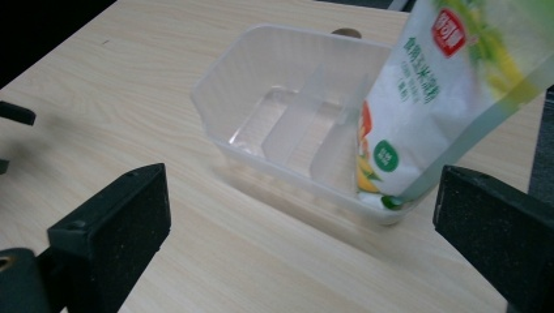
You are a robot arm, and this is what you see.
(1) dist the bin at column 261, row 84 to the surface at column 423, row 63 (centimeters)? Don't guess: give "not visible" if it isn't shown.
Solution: It's about 22.6 cm.
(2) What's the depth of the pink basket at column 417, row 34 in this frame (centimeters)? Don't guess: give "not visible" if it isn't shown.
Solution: not visible
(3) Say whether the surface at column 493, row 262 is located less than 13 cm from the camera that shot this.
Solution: Yes.
